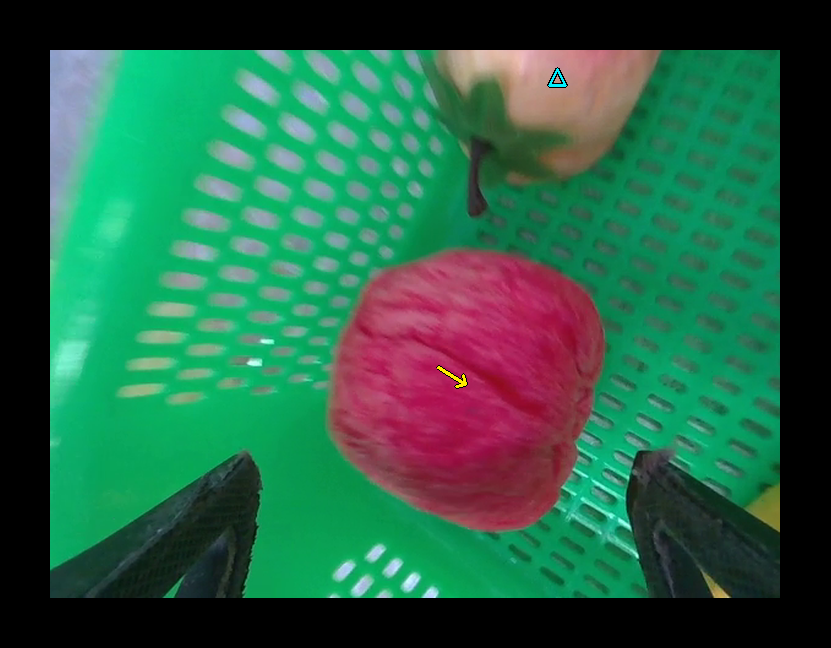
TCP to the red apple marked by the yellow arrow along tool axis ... 1.5 cm
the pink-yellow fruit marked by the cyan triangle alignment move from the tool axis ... 2.2 cm to the right; 7.2 cm up
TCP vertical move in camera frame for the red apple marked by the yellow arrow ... up
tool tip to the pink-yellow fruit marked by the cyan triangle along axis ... 3.5 cm
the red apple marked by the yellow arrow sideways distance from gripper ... 0.5 cm to the right
